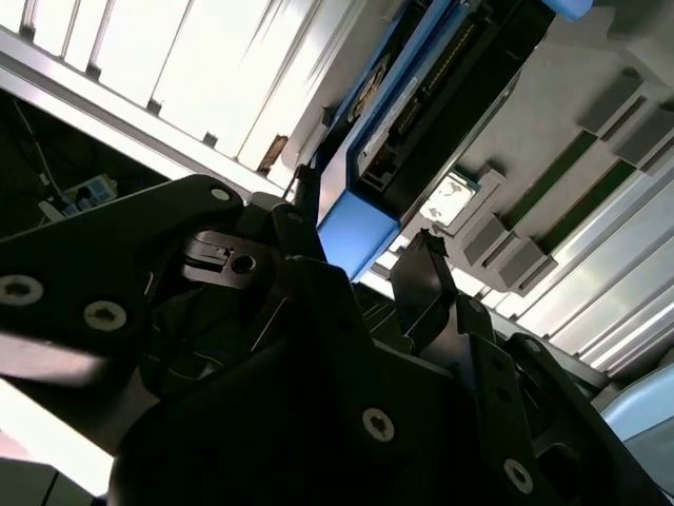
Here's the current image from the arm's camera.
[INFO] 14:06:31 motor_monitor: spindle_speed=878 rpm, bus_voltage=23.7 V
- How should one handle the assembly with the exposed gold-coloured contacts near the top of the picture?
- Gently, without touching the contacts
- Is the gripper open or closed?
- Open
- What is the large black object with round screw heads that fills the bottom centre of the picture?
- A robotic gripper
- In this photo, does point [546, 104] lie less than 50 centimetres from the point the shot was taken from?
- Yes.
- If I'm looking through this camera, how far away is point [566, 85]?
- Point [566, 85] sits about 25.1 centimetres away.
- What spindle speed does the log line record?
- The log line records a spindle speed of 878 rpm.
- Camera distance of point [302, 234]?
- About 10.6 centimetres.
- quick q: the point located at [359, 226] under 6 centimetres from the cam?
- No.
